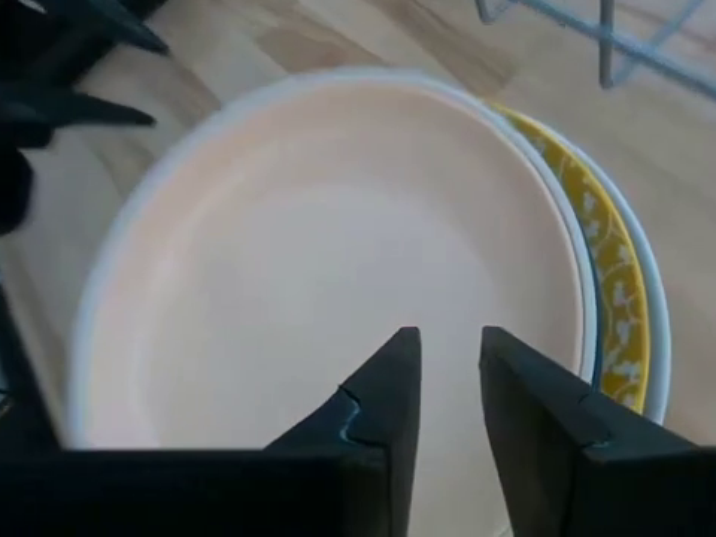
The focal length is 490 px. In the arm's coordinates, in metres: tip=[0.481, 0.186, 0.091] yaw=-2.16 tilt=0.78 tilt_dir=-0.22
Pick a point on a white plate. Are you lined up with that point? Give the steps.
White plate: pixel (343, 217)
Going straight down, the gripper lands at: (528, 392)
Error right in the picture: about -0.061 m
Error up in the picture: about 0.065 m
Picture right, in the arm's axes = (cos(yaw), sin(yaw)) = (cos(-2.16), sin(-2.16)) = (-0.556, -0.831)
Picture up, in the arm's axes = (-sin(yaw), cos(yaw)) = (0.831, -0.556)
Move = error right * picture right + error up * picture up = -0.061 * (-0.556, -0.831) + 0.065 * (0.831, -0.556) = (0.088, 0.015) m
New position = tip + move = (0.481, 0.186) + (0.088, 0.015) = (0.569, 0.201) m
Length of the move = sqrt(0.088^2 + 0.015^2) = 0.089 m
Lined up (within 0.02 m)? 0.089 >= 0.02, so no
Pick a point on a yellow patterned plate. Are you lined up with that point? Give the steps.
Yellow patterned plate: pixel (622, 315)
Going straight down, the gripper lands at: (528, 392)
Error right in the picture: about 0.036 m
Error up in the picture: about 0.019 m
Picture right, in the arm's axes = (cos(yaw), sin(yaw)) = (cos(-2.16), sin(-2.16)) = (-0.556, -0.831)
Picture up, in the arm's axes = (-sin(yaw), cos(yaw)) = (0.831, -0.556)
Move = error right * picture right + error up * picture up = 0.036 * (-0.556, -0.831) + 0.019 * (0.831, -0.556) = (-0.004, -0.040) m
New position = tip + move = (0.481, 0.186) + (-0.004, -0.040) = (0.477, 0.146) m
Length of the move = sqrt((-0.004)^2 + (-0.040)^2) = 0.040 m
Lined up (within 0.02 m)? 0.040 >= 0.02, so no
